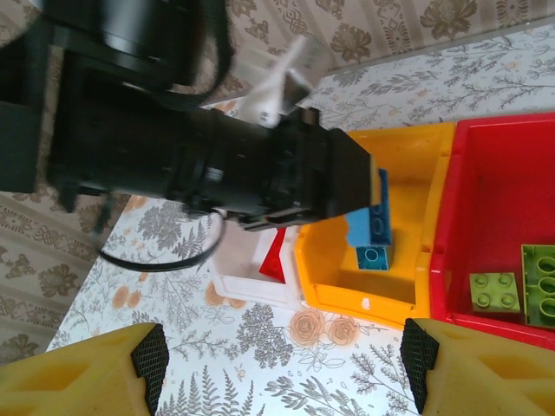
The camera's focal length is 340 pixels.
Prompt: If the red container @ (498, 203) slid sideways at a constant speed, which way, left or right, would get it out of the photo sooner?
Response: right

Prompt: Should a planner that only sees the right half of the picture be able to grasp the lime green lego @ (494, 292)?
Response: yes

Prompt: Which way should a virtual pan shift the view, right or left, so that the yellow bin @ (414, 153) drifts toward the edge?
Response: left

